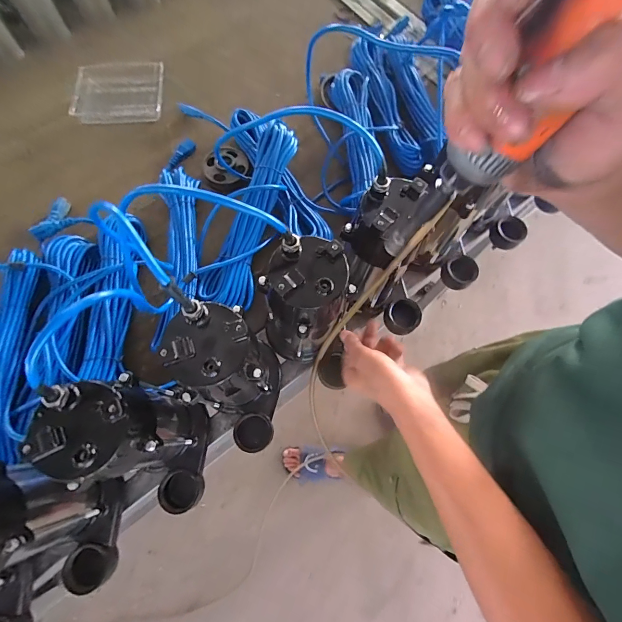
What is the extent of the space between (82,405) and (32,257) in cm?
39.7

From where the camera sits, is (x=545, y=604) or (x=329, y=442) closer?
(x=545, y=604)

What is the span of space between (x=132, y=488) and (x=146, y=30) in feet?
3.28

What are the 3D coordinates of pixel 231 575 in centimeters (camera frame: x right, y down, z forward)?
(-27.0, 89.6, 119.2)

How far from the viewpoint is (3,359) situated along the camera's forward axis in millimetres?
516

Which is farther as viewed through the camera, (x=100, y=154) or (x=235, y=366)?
(x=100, y=154)

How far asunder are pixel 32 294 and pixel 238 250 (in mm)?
328

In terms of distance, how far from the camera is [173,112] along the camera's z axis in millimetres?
732

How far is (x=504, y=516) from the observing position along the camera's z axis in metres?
0.31

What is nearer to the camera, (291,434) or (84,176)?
(84,176)

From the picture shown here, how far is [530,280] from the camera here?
140.8 cm

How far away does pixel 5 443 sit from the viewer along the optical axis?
0.47m

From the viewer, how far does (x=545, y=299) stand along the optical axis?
4.764 ft

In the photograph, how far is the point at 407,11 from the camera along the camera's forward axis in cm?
90.3

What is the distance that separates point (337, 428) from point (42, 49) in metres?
1.33

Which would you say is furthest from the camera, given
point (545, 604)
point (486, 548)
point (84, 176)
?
point (84, 176)

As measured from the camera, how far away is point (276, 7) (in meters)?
0.88

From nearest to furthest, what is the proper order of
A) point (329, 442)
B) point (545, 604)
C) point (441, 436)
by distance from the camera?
1. point (545, 604)
2. point (441, 436)
3. point (329, 442)

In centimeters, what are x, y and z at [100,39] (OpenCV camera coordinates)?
(-49.7, -64.1, 83.0)

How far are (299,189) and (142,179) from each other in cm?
33.0

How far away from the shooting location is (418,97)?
72.9 centimetres

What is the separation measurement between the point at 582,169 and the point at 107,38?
1067 mm

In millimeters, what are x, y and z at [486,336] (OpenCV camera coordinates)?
(747, 108, 1498)
